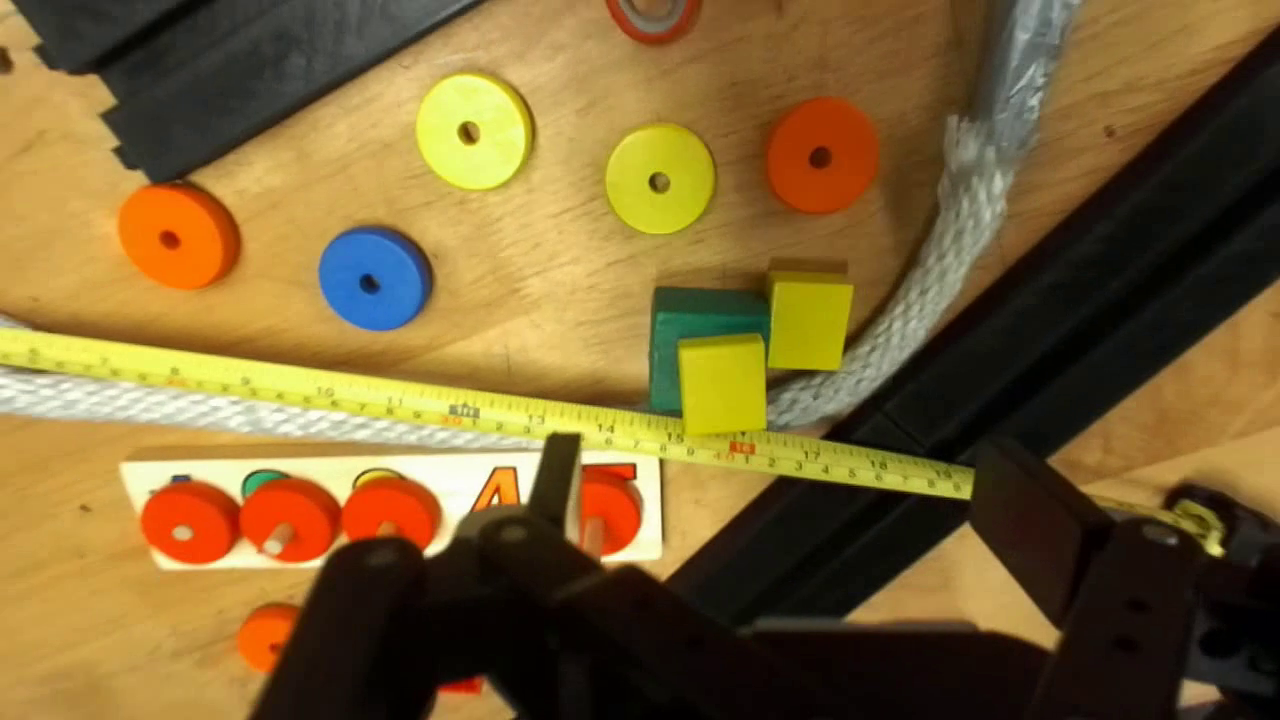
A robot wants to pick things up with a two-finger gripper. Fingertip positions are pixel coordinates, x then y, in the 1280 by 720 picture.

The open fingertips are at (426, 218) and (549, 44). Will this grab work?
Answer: Yes

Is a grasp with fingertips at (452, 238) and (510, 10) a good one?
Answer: Yes

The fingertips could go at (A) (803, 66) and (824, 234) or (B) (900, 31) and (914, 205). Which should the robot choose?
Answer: A

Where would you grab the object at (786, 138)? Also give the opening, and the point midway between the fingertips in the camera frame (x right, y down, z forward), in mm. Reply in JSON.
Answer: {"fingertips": [[758, 223], [878, 79]], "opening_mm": 58, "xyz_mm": [58, -70, 245]}

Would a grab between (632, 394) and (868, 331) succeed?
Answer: Yes

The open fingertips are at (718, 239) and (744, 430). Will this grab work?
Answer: Yes

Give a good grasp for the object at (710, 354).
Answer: [[625, 347], [868, 326]]

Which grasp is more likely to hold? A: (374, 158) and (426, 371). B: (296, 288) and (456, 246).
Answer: B

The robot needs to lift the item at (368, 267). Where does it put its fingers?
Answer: [[299, 277], [456, 270]]

